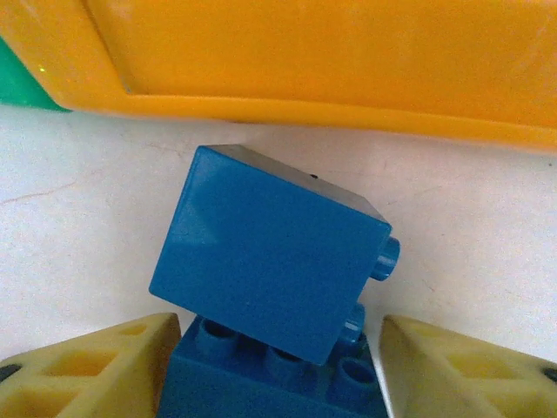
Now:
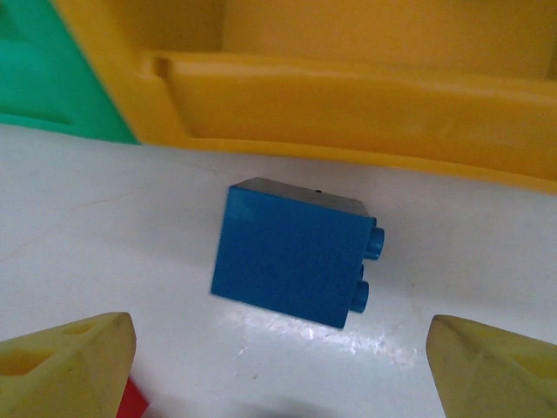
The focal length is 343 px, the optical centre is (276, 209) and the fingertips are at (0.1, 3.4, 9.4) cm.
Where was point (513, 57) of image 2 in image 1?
out of view
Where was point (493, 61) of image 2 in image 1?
out of view
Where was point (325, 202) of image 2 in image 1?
[325, 190]
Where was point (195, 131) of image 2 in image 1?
[136, 84]
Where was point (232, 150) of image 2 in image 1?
[192, 113]
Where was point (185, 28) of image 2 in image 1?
out of view
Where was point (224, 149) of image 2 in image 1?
[180, 112]
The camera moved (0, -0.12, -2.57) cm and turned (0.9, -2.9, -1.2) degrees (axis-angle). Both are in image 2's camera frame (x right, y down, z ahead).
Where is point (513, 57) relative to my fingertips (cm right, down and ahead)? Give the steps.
In image 1: out of view, so can't triangulate
Depth ≈ 9.8 cm
Right of the camera = (x - centre x) · depth / focal length = (513 - 276) · 9.8 / 343 = 6.8 cm
Down from the camera = (y - centre y) · depth / focal length = (57 - 209) · 9.8 / 343 = -4.3 cm
From the fingertips = (right, down, depth) - fingertips = (6.8, -4.3, 9.8) - (0.1, 3.4, 9.4) = (6.7, -7.7, 0.4) cm
Would closing now pinch that exact spot? no
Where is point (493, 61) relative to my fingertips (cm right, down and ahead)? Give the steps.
In image 1: out of view, so can't triangulate
Depth ≈ 9.8 cm
Right of the camera = (x - centre x) · depth / focal length = (493 - 276) · 9.8 / 343 = 6.2 cm
Down from the camera = (y - centre y) · depth / focal length = (61 - 209) · 9.8 / 343 = -4.2 cm
From the fingertips = (right, down, depth) - fingertips = (6.2, -4.2, 9.8) - (0.1, 3.4, 9.4) = (6.1, -7.6, 0.4) cm
Would closing now pinch that exact spot? no
